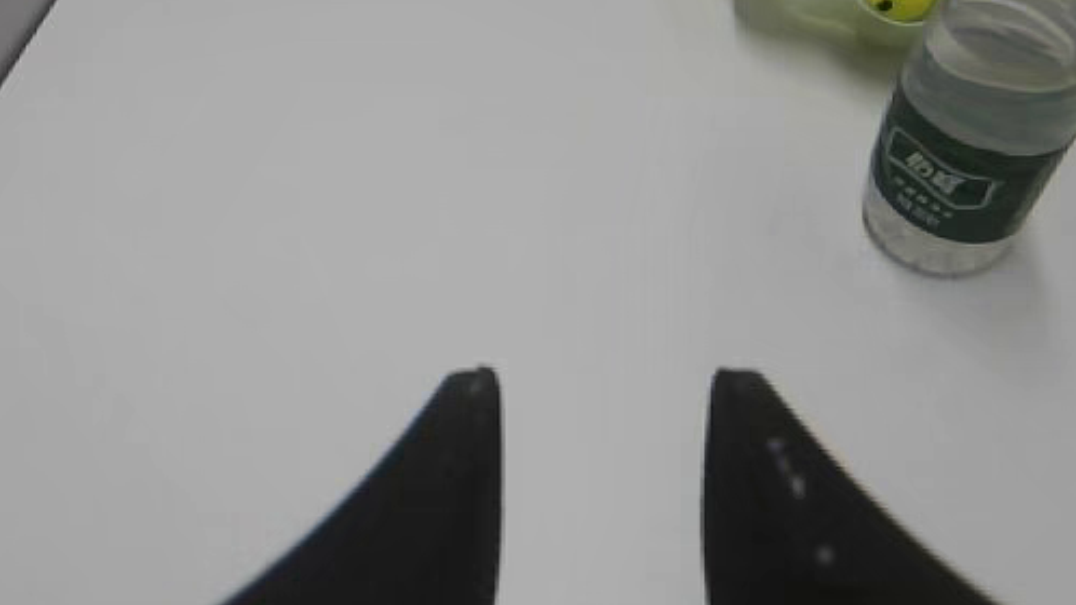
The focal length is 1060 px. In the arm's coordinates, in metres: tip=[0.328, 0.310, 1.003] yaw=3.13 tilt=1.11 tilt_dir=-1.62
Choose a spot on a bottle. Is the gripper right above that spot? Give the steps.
Bottle: pixel (977, 126)
Spot straight below the gripper: below the picture
Error right in the picture ≈ 0.149 m
Error up in the picture ≈ 0.210 m
Picture right, in the arm's axes = (cos(yaw), sin(yaw)) = (cos(3.13), sin(3.13)) = (-1.000, 0.012)
Picture up, in the arm's axes = (-sin(yaw), cos(yaw)) = (-0.012, -1.000)
Move = error right · picture right + error up · picture up = 0.149 · (-1.000, 0.012) + 0.210 · (-0.012, -1.000) = (-0.152, -0.208) m
Goal = tip + move = (0.328, 0.310) + (-0.152, -0.208) = (0.176, 0.102) m
Distance to move = √((-0.152)² + (-0.208)²) = 0.258 m
Lined up (within 0.02 m)? 0.258 ≥ 0.02, so no
